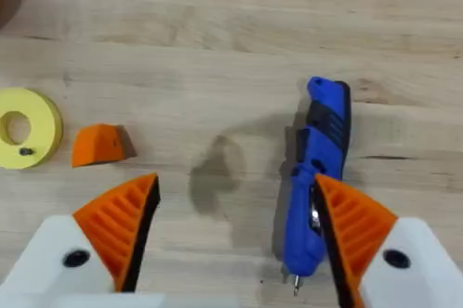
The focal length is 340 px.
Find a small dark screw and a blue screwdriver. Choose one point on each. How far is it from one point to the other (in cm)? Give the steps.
Small dark screw: pixel (25, 151), depth ≈ 35.6 cm
Blue screwdriver: pixel (323, 138), depth ≈ 34.3 cm
Gap across the image ≈ 30.9 cm
Depth gap = 35.6 − 34.3 = 1.3 cm
Total distance = √(gap across the image² + depth gap²) = √(30.9² + 1.3²) = 30.9 cm
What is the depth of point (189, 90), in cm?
37.9
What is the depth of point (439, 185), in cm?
38.3
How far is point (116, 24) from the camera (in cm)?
37.6
